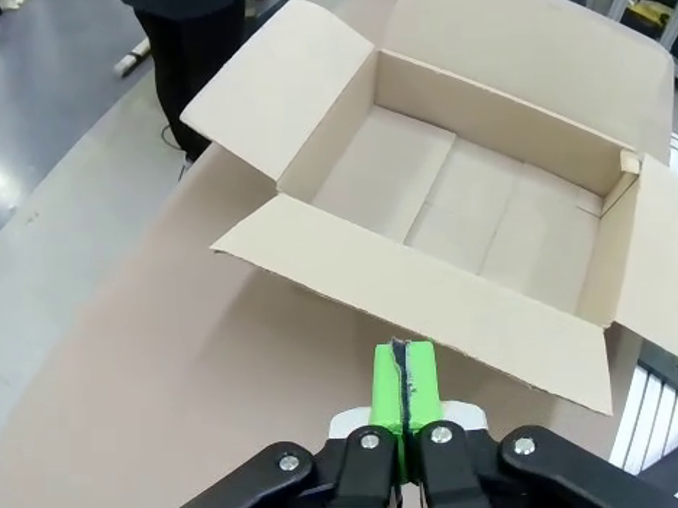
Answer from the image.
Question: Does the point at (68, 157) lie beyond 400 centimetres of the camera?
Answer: no

